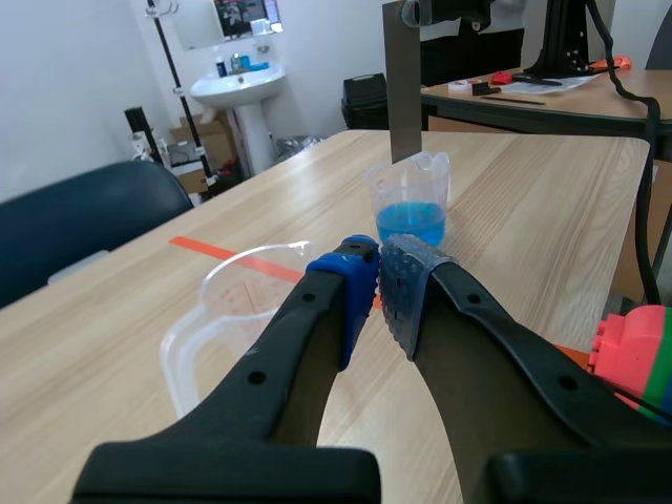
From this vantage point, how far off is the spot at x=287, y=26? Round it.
The camera is 2.37 meters from the spot at x=287, y=26.
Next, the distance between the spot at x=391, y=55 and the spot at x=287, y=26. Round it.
Just about 2.32 meters.
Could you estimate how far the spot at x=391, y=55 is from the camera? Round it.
Looks like 0.39 meters.
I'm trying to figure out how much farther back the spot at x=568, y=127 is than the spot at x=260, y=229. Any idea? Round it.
I'd say 0.22 meters.
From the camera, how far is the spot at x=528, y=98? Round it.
0.94 meters.
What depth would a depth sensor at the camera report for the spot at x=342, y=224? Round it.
0.56 meters from the camera.
